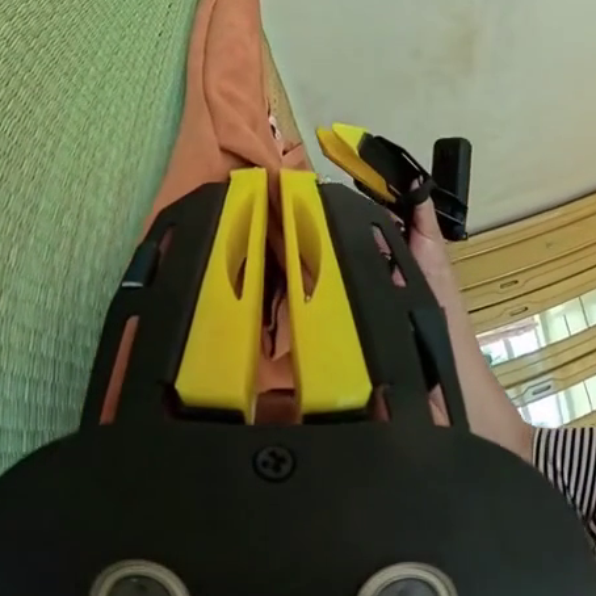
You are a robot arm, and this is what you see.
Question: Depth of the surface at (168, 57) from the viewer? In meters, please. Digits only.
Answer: 0.250

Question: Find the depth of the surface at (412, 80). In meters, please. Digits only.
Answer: 0.839

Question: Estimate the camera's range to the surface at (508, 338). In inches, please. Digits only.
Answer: 69.7

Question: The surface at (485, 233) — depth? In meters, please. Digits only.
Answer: 1.909

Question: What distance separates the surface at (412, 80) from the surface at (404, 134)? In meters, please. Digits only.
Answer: 0.225

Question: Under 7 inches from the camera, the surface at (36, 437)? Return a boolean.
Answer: true

